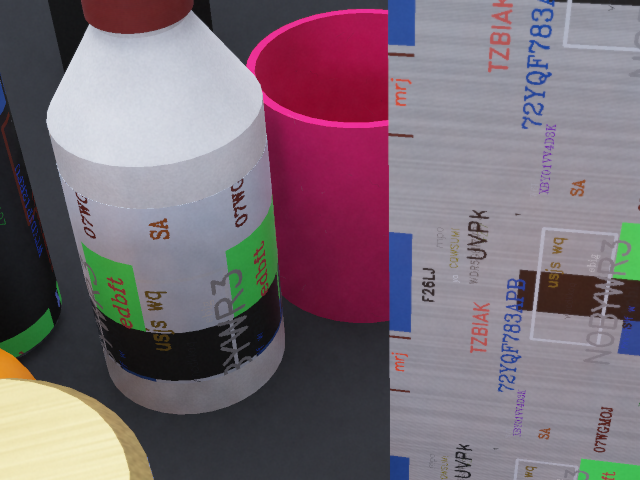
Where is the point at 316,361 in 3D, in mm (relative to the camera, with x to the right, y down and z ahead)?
(-1, 42, 372)

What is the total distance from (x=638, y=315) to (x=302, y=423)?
0.17 meters

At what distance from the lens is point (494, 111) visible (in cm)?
18.5

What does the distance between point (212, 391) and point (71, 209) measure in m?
0.08

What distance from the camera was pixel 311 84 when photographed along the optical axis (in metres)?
0.40

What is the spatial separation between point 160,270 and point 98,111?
51 mm

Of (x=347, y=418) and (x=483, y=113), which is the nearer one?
(x=483, y=113)

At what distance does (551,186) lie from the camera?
0.632 ft

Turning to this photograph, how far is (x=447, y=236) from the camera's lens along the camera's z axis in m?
0.20

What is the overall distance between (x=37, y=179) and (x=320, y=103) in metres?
0.13

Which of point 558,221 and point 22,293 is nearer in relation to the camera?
point 558,221

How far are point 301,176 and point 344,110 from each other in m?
0.07

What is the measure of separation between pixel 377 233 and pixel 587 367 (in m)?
0.15

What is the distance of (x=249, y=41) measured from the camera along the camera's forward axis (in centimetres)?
54.4

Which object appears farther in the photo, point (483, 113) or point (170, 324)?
point (170, 324)

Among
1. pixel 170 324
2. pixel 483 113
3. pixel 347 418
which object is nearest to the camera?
pixel 483 113

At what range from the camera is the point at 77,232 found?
0.32 m

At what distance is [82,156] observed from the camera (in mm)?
296

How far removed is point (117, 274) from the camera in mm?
321

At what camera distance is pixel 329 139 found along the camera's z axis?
13.25 inches

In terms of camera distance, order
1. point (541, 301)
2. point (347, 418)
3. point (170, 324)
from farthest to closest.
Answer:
1. point (347, 418)
2. point (170, 324)
3. point (541, 301)

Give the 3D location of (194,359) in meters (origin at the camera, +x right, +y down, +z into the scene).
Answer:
(-0.040, 0.038, 0.340)

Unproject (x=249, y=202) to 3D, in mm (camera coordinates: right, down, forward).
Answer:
(-21, -11, 318)
